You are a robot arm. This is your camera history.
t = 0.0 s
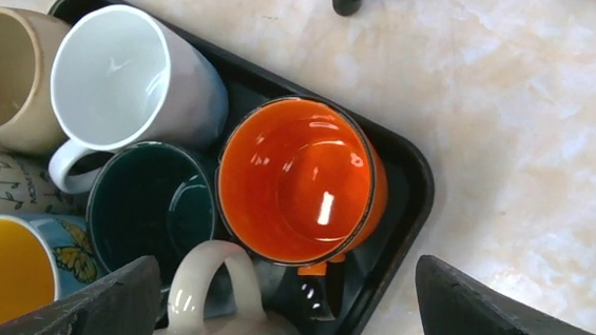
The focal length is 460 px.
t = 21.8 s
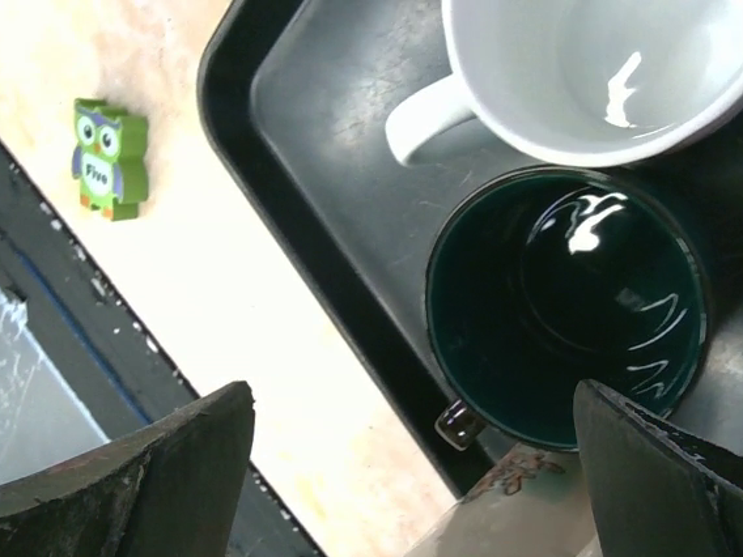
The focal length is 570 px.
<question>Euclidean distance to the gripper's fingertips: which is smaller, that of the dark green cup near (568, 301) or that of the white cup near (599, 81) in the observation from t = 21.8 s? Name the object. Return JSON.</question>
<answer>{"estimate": "dark green cup"}</answer>
